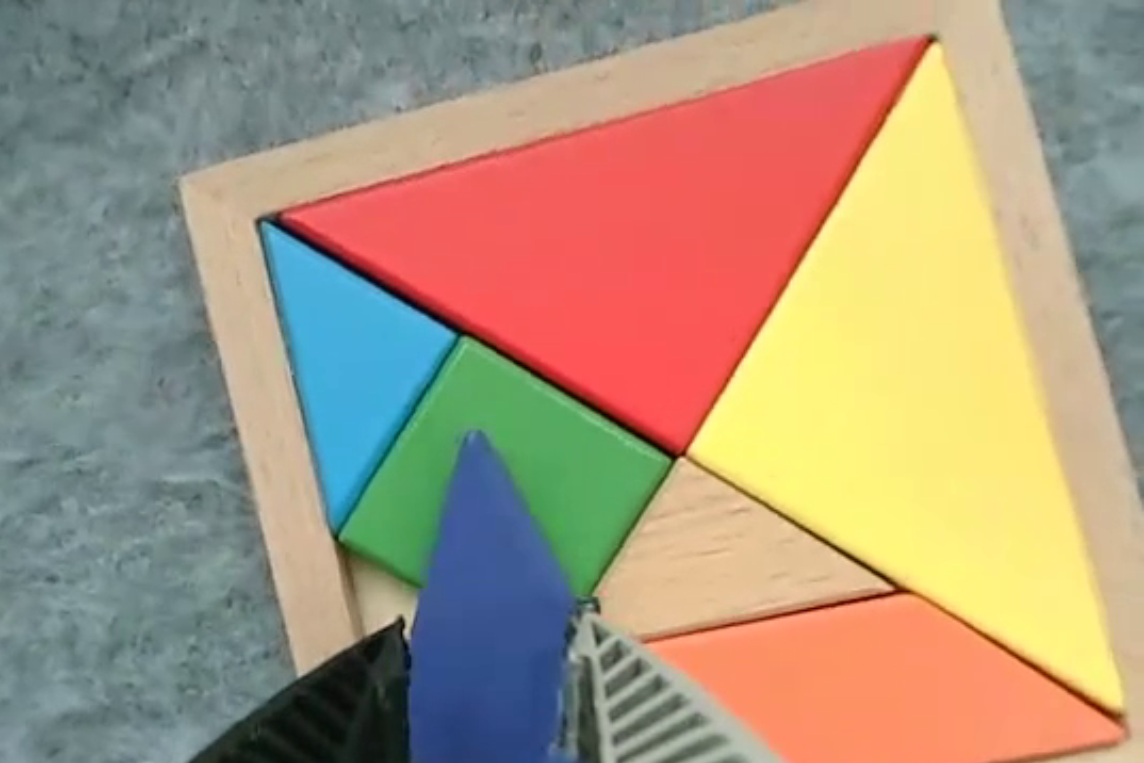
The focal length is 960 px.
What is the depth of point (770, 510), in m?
0.14
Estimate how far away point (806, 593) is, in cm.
13.4
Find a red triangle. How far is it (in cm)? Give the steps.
Position in the image: (633, 237)
Opposite edges: (601, 125), (688, 439)
Size in the image = √((688 - 601)² + (439 - 125)²) = 326 px
True size ≈ 4.7 cm
Distance from the camera = focal length · true size / size in the image = 960 · 4.7 / 326 = 13.8 cm
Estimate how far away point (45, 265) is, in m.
0.15
